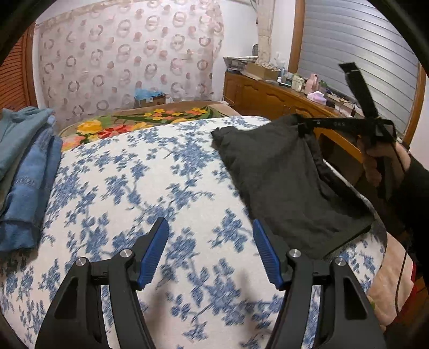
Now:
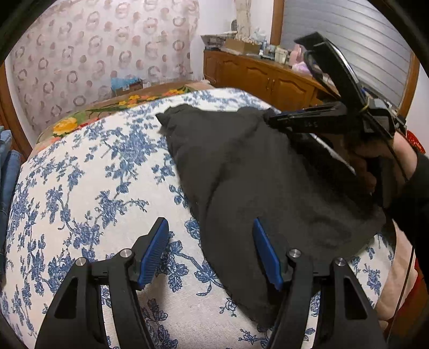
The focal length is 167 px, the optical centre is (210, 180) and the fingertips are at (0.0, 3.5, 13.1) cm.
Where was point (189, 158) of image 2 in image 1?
[240, 169]
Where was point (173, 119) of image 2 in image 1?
[225, 138]
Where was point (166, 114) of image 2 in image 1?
[220, 133]
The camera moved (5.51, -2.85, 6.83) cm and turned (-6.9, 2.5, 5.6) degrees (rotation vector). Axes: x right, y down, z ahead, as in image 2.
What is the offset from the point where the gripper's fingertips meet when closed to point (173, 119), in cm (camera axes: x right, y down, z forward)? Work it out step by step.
Same point in image 1: (225, 138)
Lens distortion: too large to triangulate
Estimated depth ~ 20.5 cm
Right of the camera ~ -4.9 cm
Down from the camera ~ -8.0 cm
Offset = (right, down, depth) - fingertips = (-4.9, -8.0, 20.5) - (0.0, 3.5, 13.1) = (-4.9, -11.5, 7.4) cm
Between the fingers? no
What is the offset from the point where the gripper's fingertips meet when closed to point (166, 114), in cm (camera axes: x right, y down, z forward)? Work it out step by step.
Same point in image 1: (220, 133)
Lens distortion: too large to triangulate
Estimated depth ~ 22.0 cm
Right of the camera ~ -6.4 cm
Down from the camera ~ -9.5 cm
Offset = (right, down, depth) - fingertips = (-6.4, -9.5, 22.0) - (0.0, 3.5, 13.1) = (-6.4, -13.0, 8.9) cm
Between the fingers? no
